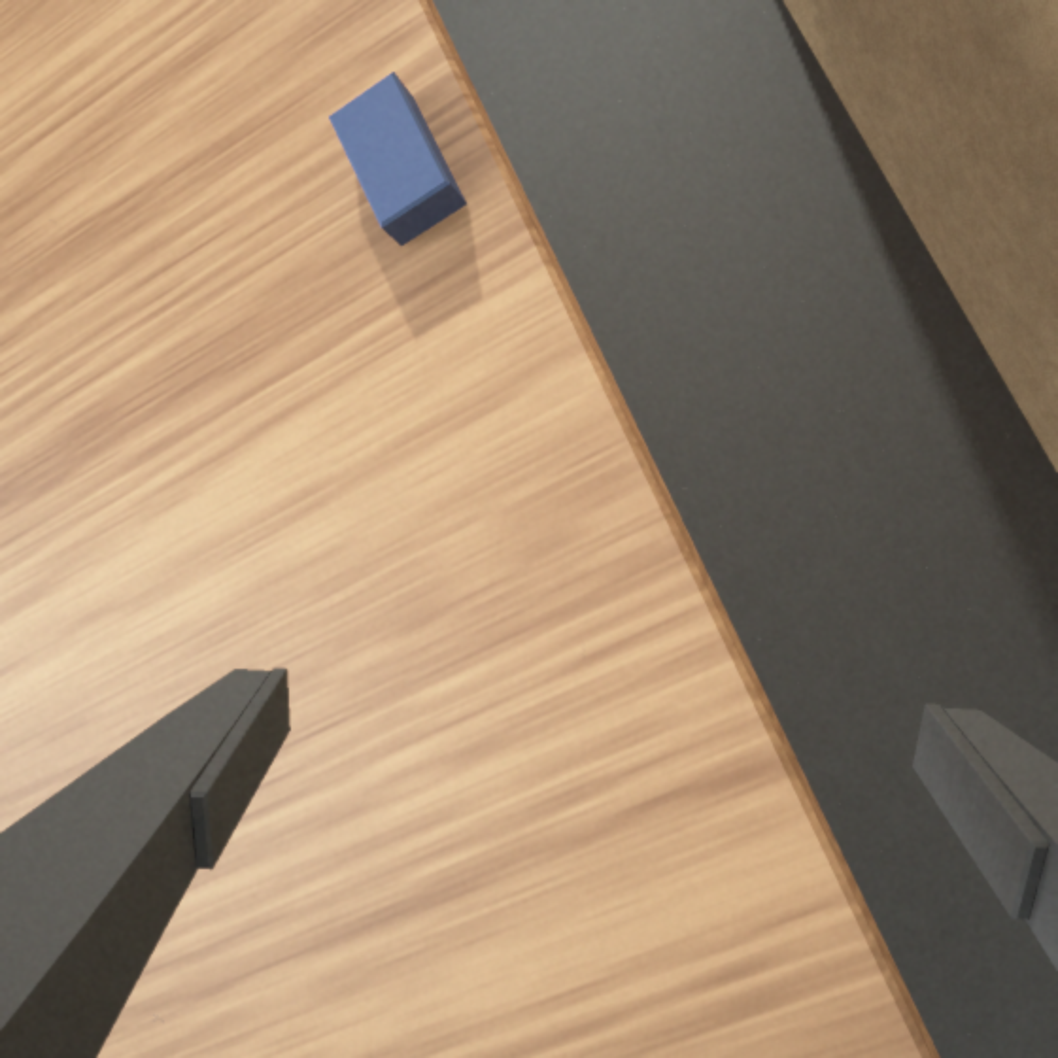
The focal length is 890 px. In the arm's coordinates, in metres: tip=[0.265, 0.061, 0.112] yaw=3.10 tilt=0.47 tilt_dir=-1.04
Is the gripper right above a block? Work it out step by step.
Block: pixel (397, 159)
Spot straight below the gripper: (676, 676)
Error right in the image ≈ -0.085 m
Error up in the image ≈ 0.147 m
Image right, in the arm's axes = (cos(yaw), sin(yaw)) = (cos(3.10), sin(3.10)) = (-0.999, 0.042)
Image up, in the arm's axes = (-sin(yaw), cos(yaw)) = (-0.042, -0.999)
Move = error right × image right + error up × image up = -0.085 × (-0.999, 0.042) + 0.147 × (-0.042, -0.999) = (0.079, -0.150) m
Target = tip + move = (0.265, 0.061) + (0.079, -0.150) = (0.344, -0.089) m
Length of the move = √(0.079² + (-0.150)²) = 0.170 m
Lined up (within 0.02 m)? 0.170 ≥ 0.02, so no
